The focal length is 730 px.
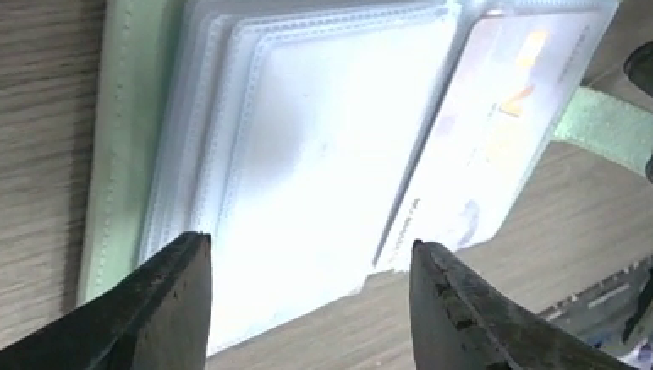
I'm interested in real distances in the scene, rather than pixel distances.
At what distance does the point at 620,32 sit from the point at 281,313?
0.467ft

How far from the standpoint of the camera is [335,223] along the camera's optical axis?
18.7 cm

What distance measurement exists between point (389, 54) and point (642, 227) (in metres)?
0.261

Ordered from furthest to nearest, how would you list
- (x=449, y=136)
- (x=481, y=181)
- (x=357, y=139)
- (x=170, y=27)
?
(x=481, y=181) → (x=449, y=136) → (x=357, y=139) → (x=170, y=27)

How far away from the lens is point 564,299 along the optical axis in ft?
1.224

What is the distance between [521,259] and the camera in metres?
0.308

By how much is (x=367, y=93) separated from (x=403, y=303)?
0.127 m

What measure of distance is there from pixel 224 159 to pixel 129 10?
0.036 metres

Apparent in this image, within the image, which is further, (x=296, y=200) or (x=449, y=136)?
(x=449, y=136)

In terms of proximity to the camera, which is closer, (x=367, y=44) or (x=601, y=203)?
(x=367, y=44)

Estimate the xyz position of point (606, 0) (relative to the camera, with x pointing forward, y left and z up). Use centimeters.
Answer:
(21.0, -8.1, 5.3)

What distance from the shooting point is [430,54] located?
16.9cm

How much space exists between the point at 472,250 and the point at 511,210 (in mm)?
21

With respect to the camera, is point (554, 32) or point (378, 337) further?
point (378, 337)

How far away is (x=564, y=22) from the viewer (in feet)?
0.652

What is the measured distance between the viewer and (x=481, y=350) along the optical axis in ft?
0.287

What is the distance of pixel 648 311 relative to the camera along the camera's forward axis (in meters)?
0.446

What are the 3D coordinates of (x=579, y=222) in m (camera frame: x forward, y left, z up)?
(0.320, -0.110, -0.016)

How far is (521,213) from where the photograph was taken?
0.917ft

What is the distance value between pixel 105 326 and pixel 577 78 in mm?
173

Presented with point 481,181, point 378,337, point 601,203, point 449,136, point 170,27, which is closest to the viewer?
point 170,27

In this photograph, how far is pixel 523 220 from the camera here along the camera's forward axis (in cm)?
28.4

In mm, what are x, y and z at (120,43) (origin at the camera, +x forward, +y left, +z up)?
(131, 37, 26)
